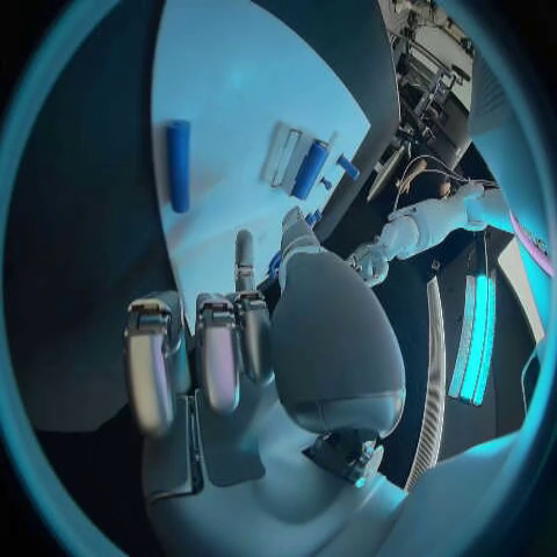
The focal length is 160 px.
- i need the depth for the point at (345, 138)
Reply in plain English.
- The camera sees the point at (345, 138) at a depth of 219 millimetres.
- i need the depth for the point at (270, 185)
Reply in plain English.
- The camera sees the point at (270, 185) at a depth of 168 millimetres.
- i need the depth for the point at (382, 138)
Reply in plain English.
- The camera sees the point at (382, 138) at a depth of 368 millimetres.
